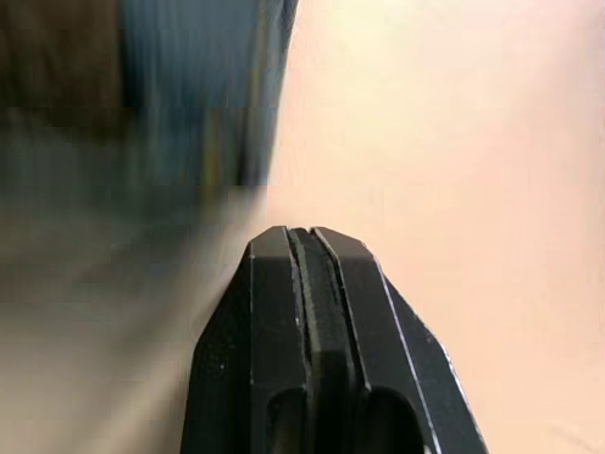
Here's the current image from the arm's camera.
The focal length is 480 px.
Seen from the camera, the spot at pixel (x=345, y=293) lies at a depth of seven centimetres.
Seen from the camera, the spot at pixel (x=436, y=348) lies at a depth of six centimetres.
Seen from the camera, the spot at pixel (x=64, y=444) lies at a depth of eight centimetres.
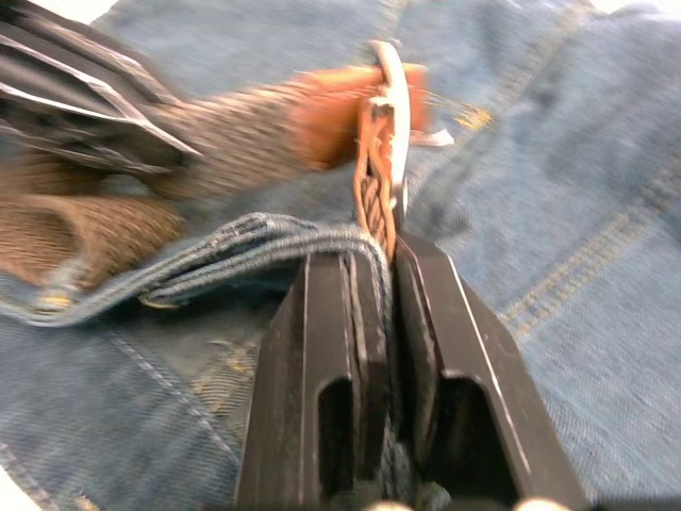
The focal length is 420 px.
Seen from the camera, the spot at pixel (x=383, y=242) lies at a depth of eight centimetres.
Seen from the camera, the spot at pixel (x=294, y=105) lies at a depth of twelve centimetres.
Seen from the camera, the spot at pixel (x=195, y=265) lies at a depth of ten centimetres.
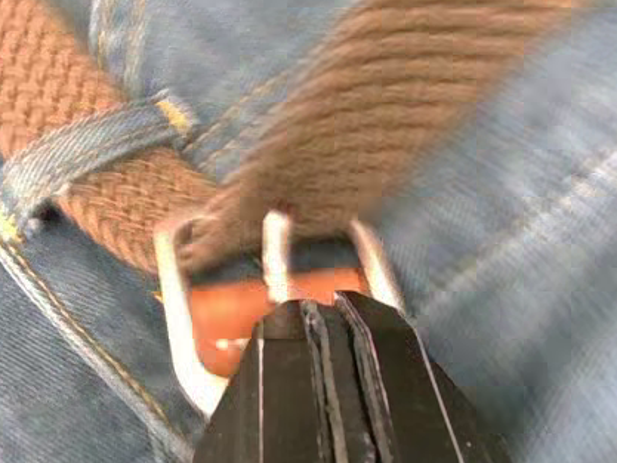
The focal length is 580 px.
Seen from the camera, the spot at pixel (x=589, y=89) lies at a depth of eleven centimetres.
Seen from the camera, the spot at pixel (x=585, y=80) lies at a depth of eleven centimetres.
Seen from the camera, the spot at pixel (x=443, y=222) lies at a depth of eleven centimetres.
